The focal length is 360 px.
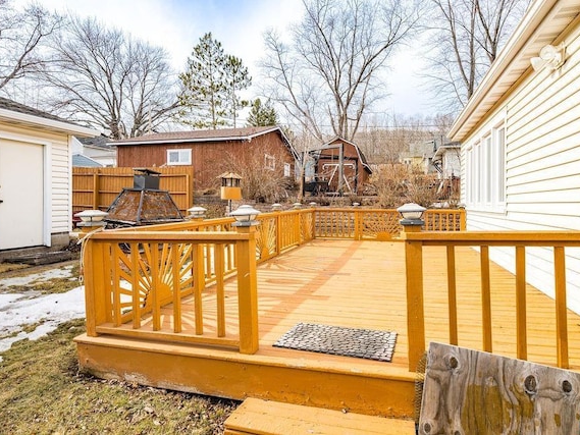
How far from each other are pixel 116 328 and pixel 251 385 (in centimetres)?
115

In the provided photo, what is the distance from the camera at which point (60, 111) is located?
2383 centimetres

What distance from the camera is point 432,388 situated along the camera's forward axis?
76.6 inches

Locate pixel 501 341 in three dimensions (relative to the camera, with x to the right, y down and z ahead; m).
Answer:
(1.45, 0.86, 2.51)

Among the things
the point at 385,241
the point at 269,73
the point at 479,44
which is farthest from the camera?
the point at 269,73

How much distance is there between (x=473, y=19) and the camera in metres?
19.1

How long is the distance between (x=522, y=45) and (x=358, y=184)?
16431mm

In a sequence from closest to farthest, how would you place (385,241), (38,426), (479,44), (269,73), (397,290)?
(38,426), (397,290), (385,241), (479,44), (269,73)

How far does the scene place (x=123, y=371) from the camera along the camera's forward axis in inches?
102

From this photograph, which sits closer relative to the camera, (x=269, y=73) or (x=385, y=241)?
(x=385, y=241)

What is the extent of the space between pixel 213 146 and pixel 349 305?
14.5 meters

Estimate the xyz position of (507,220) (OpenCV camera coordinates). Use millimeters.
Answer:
(3006, 43, 5054)

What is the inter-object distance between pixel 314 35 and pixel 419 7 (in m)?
6.34

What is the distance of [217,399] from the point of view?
7.89ft

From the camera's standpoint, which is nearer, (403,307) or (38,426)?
(38,426)

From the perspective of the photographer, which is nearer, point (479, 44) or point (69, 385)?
point (69, 385)

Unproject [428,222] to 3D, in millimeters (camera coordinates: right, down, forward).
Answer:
(3575, 132, 9360)

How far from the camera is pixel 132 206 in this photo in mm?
6450

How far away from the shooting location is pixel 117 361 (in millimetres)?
2601

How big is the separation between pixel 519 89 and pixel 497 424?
415cm

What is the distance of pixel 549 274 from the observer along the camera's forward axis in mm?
3775

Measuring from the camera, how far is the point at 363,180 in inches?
904

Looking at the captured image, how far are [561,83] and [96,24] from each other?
28.1 m
